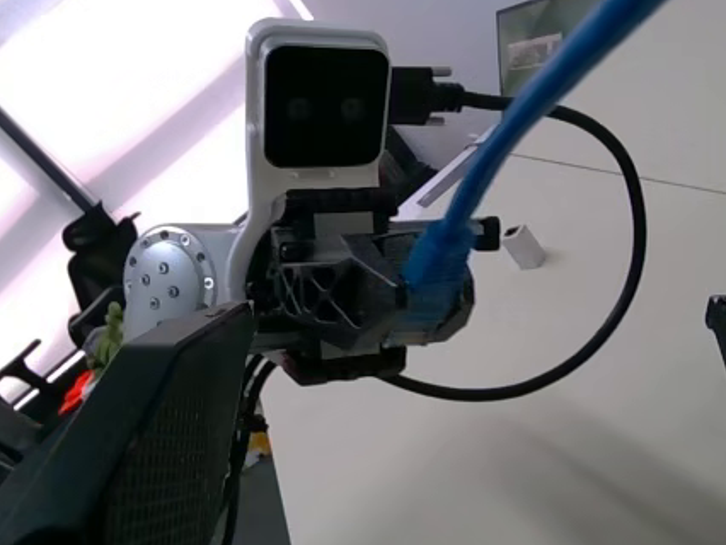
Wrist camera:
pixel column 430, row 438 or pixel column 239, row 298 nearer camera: pixel column 239, row 298
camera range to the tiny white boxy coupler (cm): 52.2
